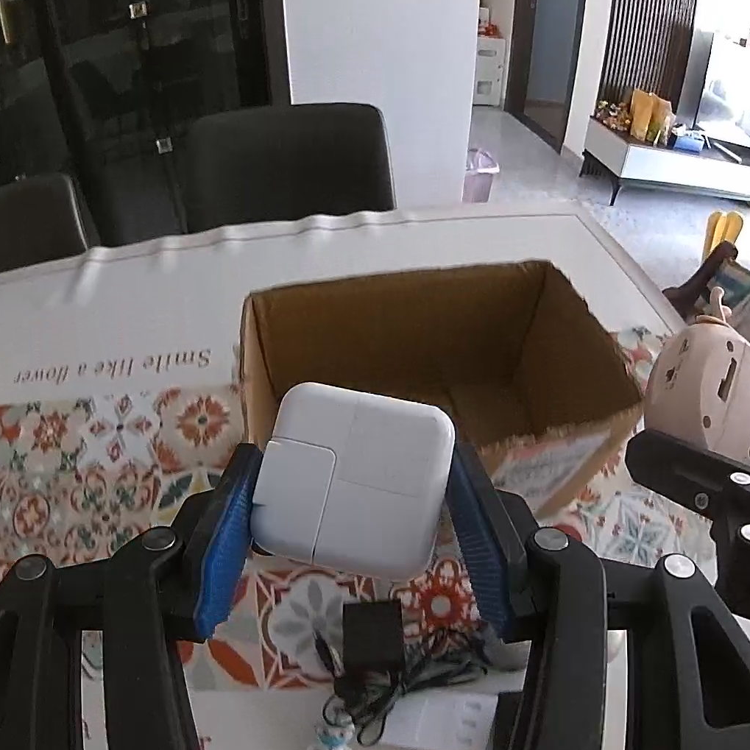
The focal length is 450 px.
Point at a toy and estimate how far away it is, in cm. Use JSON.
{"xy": [711, 399], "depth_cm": 11.2}
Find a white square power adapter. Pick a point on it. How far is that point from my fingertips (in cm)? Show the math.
Where the fingertips would meet: pixel (352, 457), depth ≈ 13.1 cm
White square power adapter: pixel (358, 475), depth ≈ 9.9 cm
Ahead = object depth − fingertip depth = 9.9 − 13.1 = -3.2 cm
Right of the fingertips ≈ 0.1 cm
Down from the fingertips ≈ -0.4 cm
Total distance = √(ahead² + right² + down²) = √((-3.2)² + 0.1² + (-0.4)²) = 3.2 cm
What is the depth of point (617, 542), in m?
0.311
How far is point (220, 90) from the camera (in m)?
1.291
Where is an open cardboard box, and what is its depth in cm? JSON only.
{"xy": [433, 347], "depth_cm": 36.5}
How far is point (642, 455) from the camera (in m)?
0.121
